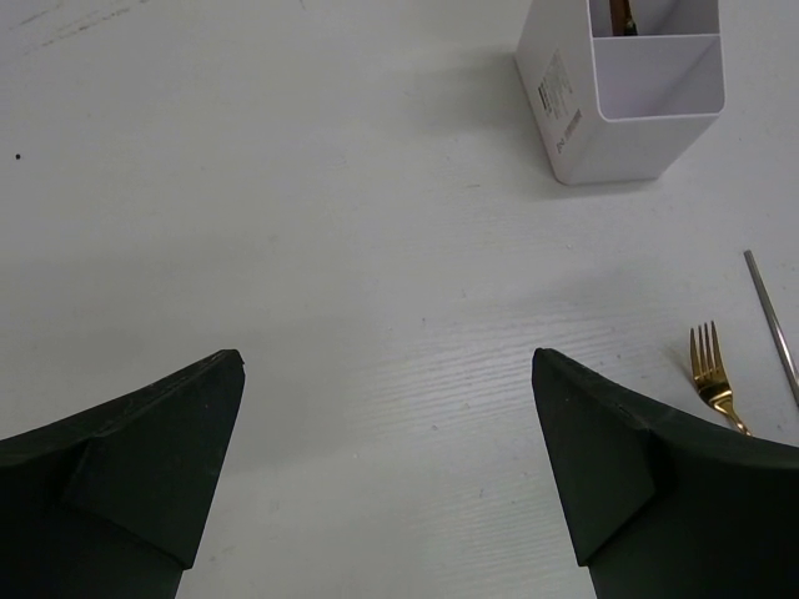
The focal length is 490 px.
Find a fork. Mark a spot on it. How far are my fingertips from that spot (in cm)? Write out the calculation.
Where the fingertips would meet: at (383, 359), depth ≈ 14.9 cm
Fork: at (712, 381), depth ≈ 31.9 cm
Forward = object depth − fingertip depth = 31.9 − 14.9 = 17.0 cm
Right of the fingertips ≈ 21.0 cm
Down from the fingertips ≈ 3.3 cm
Straight-line distance = √(forward² + right² + down²) = √(17.0² + 21.0² + 3.3²) = 27.2 cm
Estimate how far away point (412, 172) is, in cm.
36.1
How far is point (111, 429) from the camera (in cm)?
8.6
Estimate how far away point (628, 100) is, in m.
0.356
